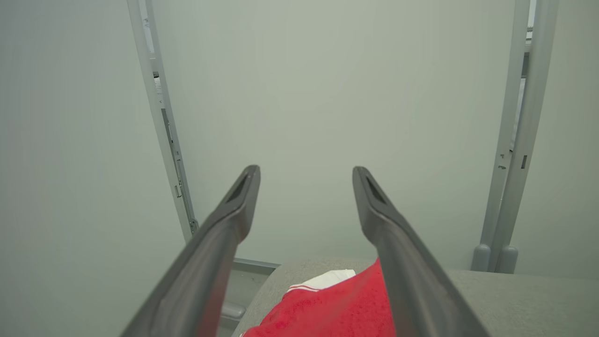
The spot at pixel (498, 85) — depth (centimeters)? A rough figure will do. Reply in plain English.

The range from the camera to the spot at pixel (498, 85) is 51 centimetres.

depth of the spot at pixel (64, 251)
Answer in centimeters. A rough figure will do. Reply in plain English.

From the viewpoint of this photo, the spot at pixel (64, 251) is 38 centimetres away.

How far is the spot at pixel (64, 251) to the spot at pixel (167, 210) (centimeters)? A rough figure will do. Reply in plain English.

Going straight from the spot at pixel (64, 251) to the spot at pixel (167, 210) covers 21 centimetres.

In this picture, how far from the camera is the spot at pixel (388, 32) (centimeters)? A rough figure will do. Reply in plain English.

The spot at pixel (388, 32) is at a depth of 55 centimetres.

Please determine how far apart the spot at pixel (124, 29) and the spot at pixel (498, 85) are. Answer in centimeters. A rough figure will do. Reply in plain English.

Between the spot at pixel (124, 29) and the spot at pixel (498, 85), the distance is 84 centimetres.

What depth does the camera see the spot at pixel (50, 308) at (centimeters)? A rough figure will do. Reply in plain English.

The range from the camera to the spot at pixel (50, 308) is 36 centimetres.

Check whether the distance from the camera to the spot at pixel (167, 210) is below 100 centimetres.

yes

How much distance separates the camera from the spot at pixel (124, 29) (centimeters)? A rough figure will do. Reply in plain English.

The z-distance from the camera to the spot at pixel (124, 29) is 47 centimetres.

